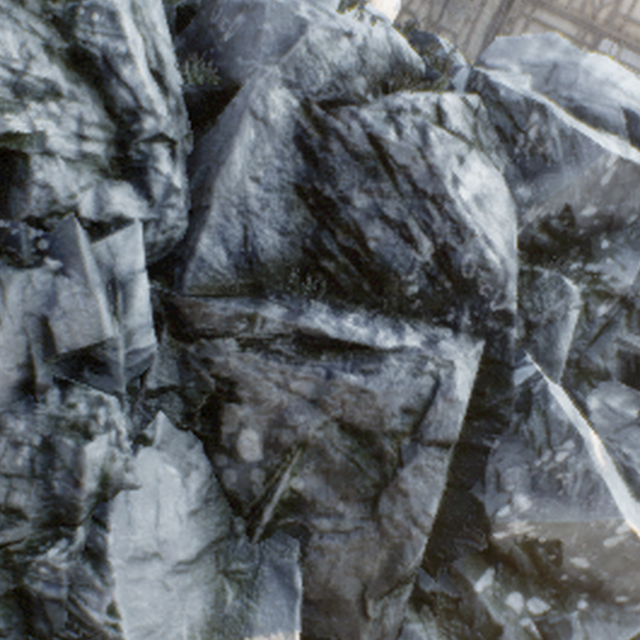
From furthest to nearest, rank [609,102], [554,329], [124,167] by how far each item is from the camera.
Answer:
[609,102]
[554,329]
[124,167]

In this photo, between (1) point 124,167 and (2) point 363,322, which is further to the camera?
(2) point 363,322

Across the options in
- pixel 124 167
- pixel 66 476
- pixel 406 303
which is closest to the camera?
pixel 66 476

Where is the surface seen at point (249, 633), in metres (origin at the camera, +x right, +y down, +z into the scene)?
(-0.80, 3.79, 9.38)

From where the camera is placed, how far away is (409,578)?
10726mm

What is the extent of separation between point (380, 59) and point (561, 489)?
6.89 metres

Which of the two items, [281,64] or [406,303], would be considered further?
[406,303]

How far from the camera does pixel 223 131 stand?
9.35 metres

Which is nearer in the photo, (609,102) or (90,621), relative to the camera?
(90,621)

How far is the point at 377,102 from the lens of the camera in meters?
10.2

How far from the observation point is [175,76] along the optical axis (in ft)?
30.9

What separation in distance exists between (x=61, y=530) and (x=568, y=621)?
27.7 feet

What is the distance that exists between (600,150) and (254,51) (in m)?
5.87

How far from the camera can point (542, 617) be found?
41.0ft

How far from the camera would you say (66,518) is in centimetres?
805

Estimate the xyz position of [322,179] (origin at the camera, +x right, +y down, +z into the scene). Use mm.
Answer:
(85, -1796, 10084)

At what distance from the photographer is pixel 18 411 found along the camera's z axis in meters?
7.72

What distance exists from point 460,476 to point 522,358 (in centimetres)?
207

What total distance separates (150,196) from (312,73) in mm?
2798

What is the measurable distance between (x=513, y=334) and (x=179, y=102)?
553 cm

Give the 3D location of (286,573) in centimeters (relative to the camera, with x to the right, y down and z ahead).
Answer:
(-38, 322, 980)

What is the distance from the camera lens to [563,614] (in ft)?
40.9

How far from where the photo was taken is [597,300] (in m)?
13.8
